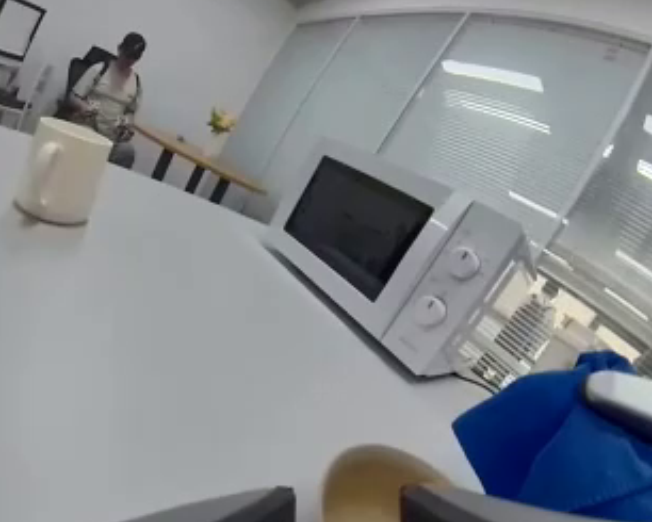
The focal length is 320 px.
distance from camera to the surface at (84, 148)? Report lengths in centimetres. 26.6 cm
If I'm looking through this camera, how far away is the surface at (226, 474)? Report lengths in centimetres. 14.1 cm
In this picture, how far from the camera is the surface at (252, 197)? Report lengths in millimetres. 2596 mm
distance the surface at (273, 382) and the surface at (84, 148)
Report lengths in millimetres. 283 mm
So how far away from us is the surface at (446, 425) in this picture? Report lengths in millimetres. 349 mm
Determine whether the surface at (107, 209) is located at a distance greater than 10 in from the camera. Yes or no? yes
